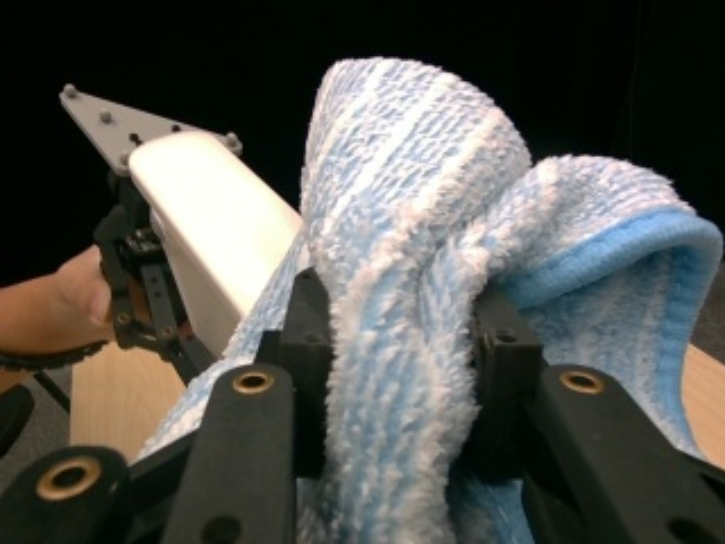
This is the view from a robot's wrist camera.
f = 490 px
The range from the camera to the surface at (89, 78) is 99.1 cm.
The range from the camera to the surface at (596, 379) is 7.2 cm.
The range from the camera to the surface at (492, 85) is 154.6 cm.
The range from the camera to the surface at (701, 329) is 140.5 cm.
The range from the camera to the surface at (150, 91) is 106.0 cm.
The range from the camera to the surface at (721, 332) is 139.3 cm.
